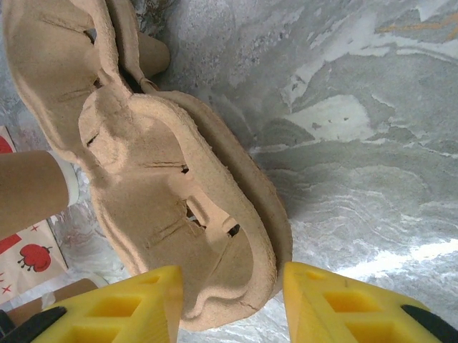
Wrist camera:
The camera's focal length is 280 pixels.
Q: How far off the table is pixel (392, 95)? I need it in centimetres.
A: Approximately 0.0 centimeters
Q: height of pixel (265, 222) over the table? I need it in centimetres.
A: Approximately 4.7 centimeters
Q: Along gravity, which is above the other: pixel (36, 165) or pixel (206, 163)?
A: Pixel (206, 163)
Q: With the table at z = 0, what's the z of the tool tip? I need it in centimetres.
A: Approximately 6.0 centimeters
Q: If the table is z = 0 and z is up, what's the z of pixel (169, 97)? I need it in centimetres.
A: Approximately 4.9 centimeters
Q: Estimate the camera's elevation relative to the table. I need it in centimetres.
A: Approximately 12.3 centimeters
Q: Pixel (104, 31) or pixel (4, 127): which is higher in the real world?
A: Pixel (104, 31)
